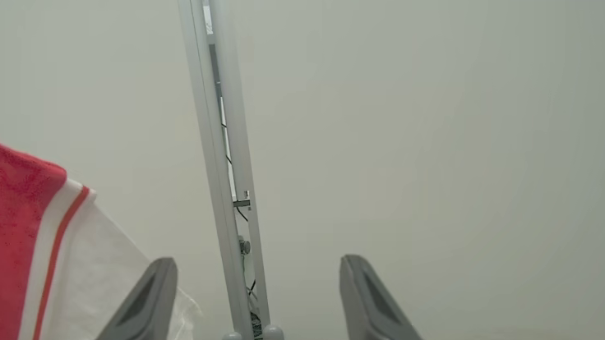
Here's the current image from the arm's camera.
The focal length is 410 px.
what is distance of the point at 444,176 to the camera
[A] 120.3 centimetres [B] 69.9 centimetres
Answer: [B] 69.9 centimetres
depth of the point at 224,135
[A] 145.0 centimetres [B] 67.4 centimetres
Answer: [B] 67.4 centimetres
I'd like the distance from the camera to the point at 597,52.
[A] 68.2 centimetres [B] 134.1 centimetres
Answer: [A] 68.2 centimetres
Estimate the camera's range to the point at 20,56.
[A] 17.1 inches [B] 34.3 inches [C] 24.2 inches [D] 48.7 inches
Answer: [C] 24.2 inches
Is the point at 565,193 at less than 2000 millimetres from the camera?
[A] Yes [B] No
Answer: [A] Yes
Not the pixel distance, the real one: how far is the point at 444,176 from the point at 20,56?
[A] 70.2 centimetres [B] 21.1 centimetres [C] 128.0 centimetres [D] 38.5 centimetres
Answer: [A] 70.2 centimetres
